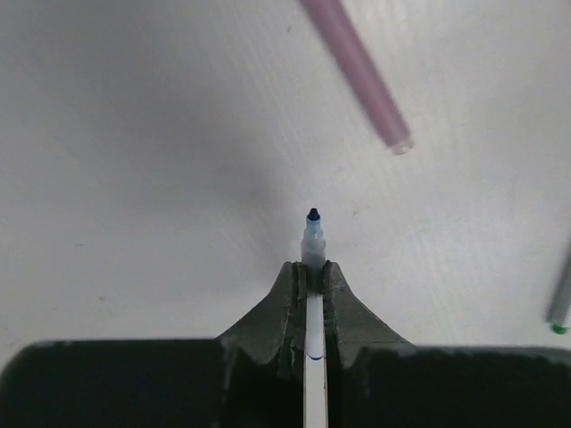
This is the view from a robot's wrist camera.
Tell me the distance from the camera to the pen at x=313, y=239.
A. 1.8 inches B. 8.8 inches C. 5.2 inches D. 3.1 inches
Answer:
C
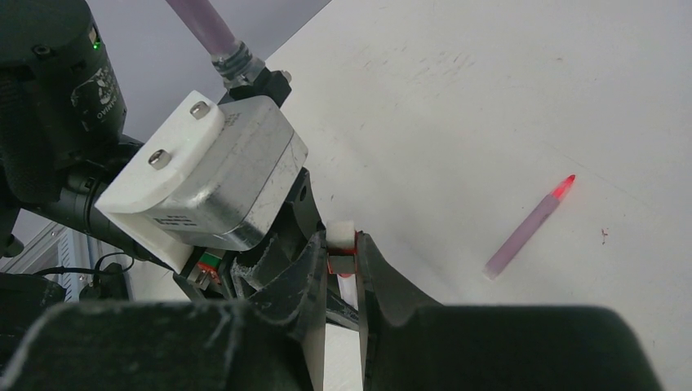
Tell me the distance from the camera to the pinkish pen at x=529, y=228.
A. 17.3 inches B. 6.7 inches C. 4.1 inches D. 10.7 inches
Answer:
D
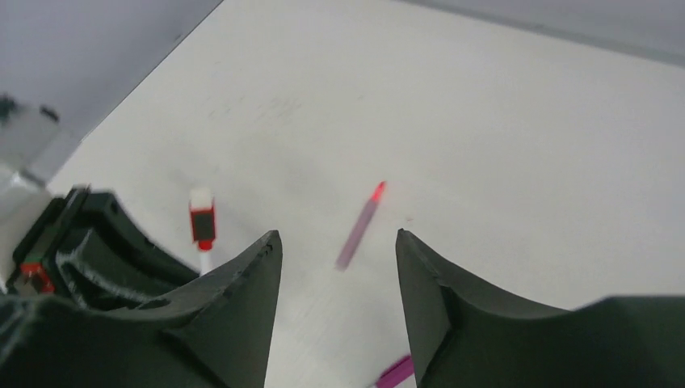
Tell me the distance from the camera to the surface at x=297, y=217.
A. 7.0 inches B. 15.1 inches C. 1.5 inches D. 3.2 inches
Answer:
B
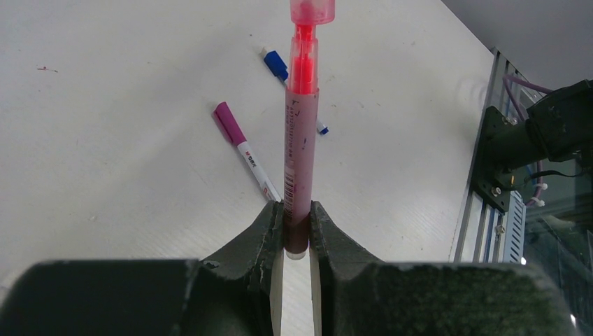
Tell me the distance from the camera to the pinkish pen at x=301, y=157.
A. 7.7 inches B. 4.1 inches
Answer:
B
